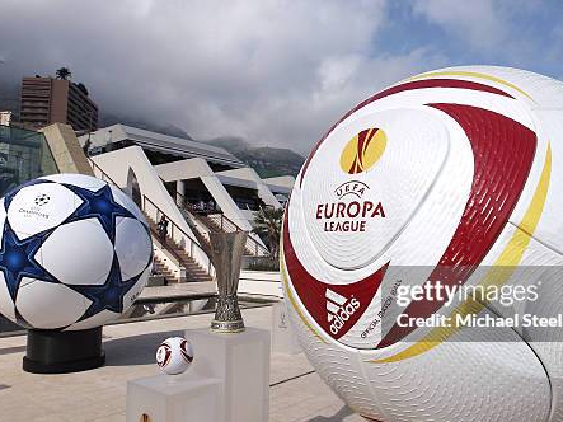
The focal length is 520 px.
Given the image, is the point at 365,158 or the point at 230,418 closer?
the point at 365,158

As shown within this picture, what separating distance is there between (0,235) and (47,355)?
189 cm

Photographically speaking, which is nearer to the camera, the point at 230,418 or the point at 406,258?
the point at 406,258

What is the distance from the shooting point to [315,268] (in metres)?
3.57

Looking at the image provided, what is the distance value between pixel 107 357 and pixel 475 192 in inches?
307

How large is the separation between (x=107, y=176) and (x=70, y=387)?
96.5ft

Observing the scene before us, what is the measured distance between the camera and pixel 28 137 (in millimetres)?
27162

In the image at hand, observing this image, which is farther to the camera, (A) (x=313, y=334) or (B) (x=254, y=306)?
(B) (x=254, y=306)

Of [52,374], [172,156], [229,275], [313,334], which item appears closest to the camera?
[313,334]

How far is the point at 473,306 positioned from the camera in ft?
9.68

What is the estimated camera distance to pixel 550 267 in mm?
2877

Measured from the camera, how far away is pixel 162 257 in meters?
27.8

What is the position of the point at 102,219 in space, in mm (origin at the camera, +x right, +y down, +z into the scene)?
(-2624, 124, 7813)

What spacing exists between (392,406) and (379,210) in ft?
4.25

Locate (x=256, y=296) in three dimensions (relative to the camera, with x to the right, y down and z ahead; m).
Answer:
(-0.99, 3.39, 20.58)

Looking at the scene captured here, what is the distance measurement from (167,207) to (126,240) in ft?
79.6

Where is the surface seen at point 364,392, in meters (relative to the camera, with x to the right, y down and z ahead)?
(0.56, 1.23, 3.48)

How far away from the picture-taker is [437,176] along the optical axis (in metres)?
3.11

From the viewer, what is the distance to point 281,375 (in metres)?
8.16

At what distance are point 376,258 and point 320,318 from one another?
67 cm

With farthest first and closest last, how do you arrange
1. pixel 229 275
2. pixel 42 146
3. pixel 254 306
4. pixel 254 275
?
pixel 42 146
pixel 254 275
pixel 254 306
pixel 229 275

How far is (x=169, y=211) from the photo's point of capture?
3172 centimetres

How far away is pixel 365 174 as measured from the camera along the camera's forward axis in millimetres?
3360
